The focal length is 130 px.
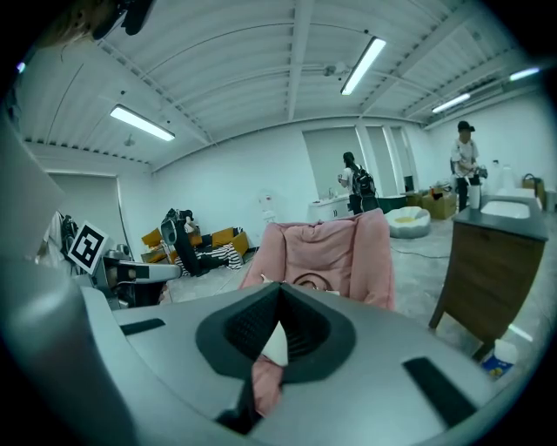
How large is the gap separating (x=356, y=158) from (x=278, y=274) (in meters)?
3.398

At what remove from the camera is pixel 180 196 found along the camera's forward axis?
2.714 m

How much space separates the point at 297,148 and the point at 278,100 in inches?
41.76

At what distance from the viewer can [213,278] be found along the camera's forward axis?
1.991 m

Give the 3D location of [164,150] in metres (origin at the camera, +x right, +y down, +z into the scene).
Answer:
(-2.716, -1.643, 2.292)

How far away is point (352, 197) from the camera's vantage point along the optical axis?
1927 millimetres

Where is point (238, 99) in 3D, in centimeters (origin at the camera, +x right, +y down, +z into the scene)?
(-69.0, -203.0, 170.5)

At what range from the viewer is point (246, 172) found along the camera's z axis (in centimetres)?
272.4

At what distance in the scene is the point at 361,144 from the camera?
2.769 metres

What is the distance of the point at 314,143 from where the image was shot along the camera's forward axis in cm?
274.4

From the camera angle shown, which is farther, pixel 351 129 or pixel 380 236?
pixel 351 129

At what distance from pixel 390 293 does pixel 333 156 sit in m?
3.175

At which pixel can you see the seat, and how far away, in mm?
(349, 252), 511 mm

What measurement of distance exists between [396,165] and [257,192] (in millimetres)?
3784

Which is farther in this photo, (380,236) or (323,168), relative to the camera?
(323,168)

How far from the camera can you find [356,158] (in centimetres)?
281.5

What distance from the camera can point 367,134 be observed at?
2661mm

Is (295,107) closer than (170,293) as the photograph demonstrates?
No
